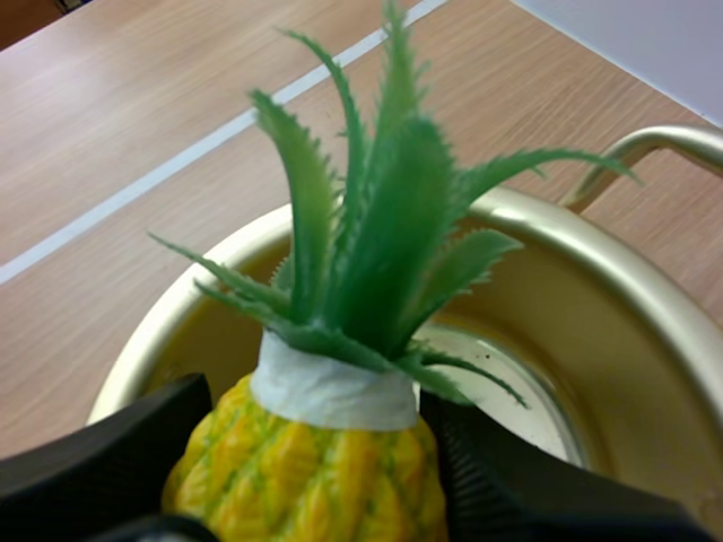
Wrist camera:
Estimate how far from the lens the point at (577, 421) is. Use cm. 15.0
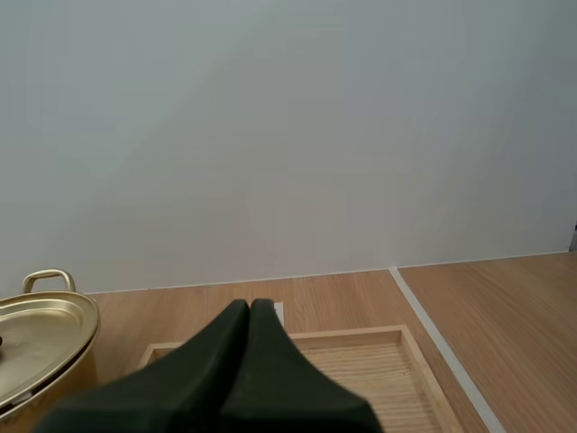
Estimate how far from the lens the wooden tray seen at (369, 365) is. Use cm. 32.2
